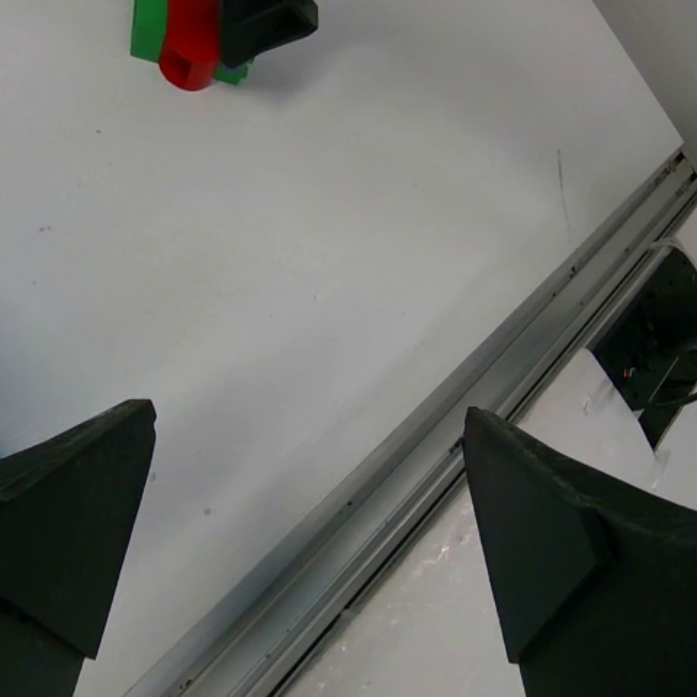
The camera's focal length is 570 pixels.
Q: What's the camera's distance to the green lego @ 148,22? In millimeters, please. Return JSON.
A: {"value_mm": 373}
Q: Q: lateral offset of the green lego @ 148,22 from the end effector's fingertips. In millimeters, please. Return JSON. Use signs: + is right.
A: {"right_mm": -115}
